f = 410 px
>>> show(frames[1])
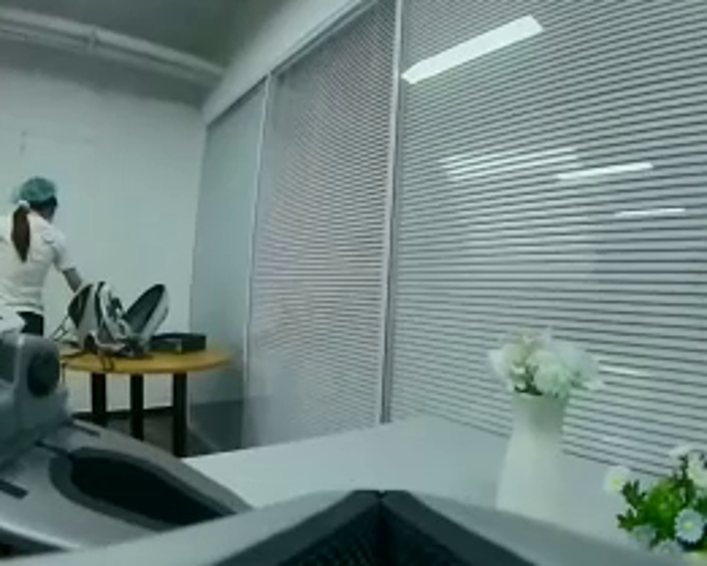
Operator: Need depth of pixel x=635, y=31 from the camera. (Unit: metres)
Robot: Somewhere near 0.79 metres.
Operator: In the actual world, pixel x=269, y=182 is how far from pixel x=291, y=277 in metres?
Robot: About 0.63 metres, straight-line.
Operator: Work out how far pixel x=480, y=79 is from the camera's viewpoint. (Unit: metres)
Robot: Roughly 1.16 metres from the viewpoint.
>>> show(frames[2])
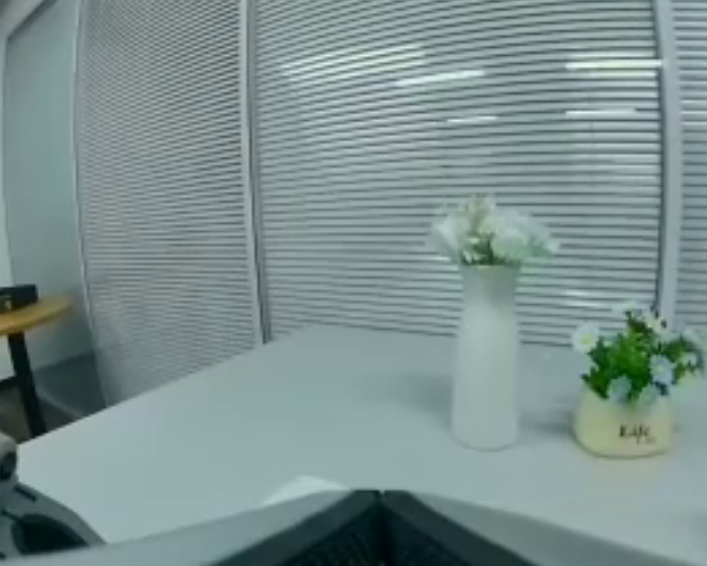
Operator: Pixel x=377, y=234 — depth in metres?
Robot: Its depth is about 1.07 metres.
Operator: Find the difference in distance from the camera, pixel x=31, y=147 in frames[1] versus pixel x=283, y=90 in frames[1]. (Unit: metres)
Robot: Around 0.43 metres, I think.
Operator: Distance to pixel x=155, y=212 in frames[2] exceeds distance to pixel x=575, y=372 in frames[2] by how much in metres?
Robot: 0.77 metres, approximately.
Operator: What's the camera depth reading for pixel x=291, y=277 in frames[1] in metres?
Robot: Pixel x=291, y=277 in frames[1] sits about 1.94 metres away.
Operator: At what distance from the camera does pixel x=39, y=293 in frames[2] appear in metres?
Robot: About 2.15 metres from the camera.
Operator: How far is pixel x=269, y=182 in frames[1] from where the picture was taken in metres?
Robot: Pixel x=269, y=182 in frames[1] sits about 2.23 metres away.
